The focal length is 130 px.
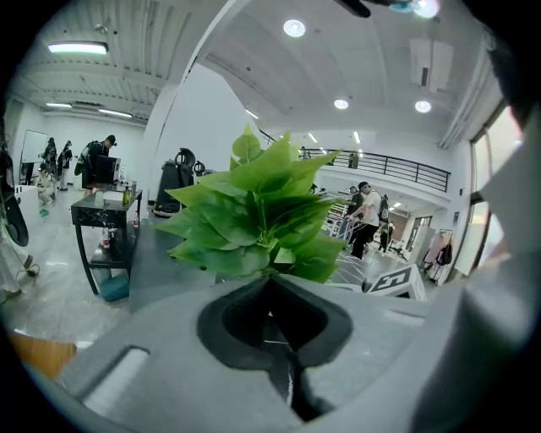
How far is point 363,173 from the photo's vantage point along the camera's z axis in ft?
14.070

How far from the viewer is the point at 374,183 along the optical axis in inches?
159.62

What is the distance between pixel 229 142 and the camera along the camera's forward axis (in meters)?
3.055

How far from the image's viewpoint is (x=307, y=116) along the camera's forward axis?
560.6 centimetres

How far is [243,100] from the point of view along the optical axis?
232.51 inches

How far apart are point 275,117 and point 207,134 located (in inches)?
232.95

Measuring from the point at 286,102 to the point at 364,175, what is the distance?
5241mm

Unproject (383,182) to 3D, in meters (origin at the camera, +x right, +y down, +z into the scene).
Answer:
(4.281, -1.239, 3.839)

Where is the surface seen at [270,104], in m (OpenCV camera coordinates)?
(0.019, -6.098, 5.743)

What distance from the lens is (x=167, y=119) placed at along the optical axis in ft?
5.759

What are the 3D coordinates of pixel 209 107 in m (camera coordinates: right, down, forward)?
(-1.441, -2.519, 2.302)

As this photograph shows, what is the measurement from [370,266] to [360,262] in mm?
68

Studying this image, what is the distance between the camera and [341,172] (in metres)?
4.867

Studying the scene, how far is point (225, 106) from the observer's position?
8.507ft

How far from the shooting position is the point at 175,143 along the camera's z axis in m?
2.055

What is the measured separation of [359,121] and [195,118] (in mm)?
6435
